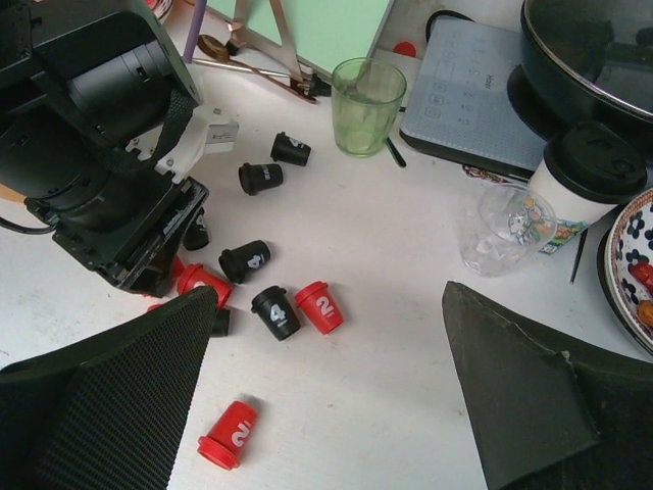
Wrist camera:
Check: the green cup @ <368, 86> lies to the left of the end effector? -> No.
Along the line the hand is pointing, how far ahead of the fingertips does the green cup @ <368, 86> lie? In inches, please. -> 14.6 in.
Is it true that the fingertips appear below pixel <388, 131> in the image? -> Yes.
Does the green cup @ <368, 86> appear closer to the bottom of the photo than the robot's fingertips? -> No.
